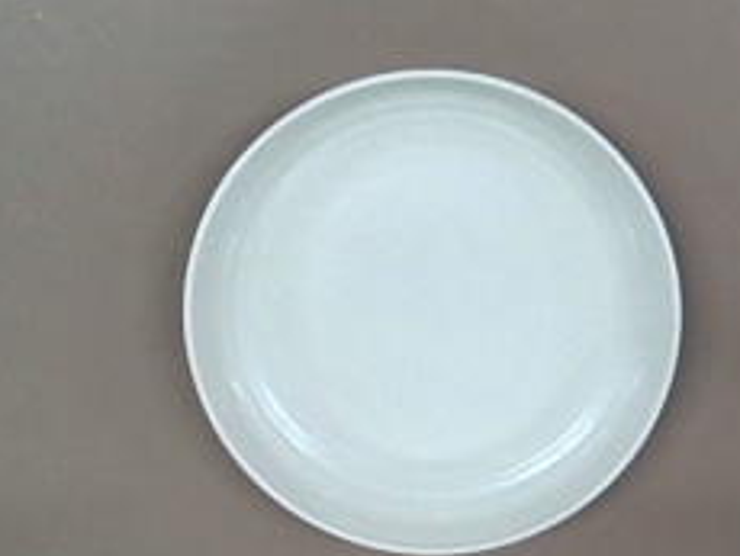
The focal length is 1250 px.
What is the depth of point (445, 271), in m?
0.51
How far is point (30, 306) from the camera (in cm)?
52.0
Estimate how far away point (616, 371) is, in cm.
51.6
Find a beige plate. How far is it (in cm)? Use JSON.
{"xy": [432, 313], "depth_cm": 51.7}
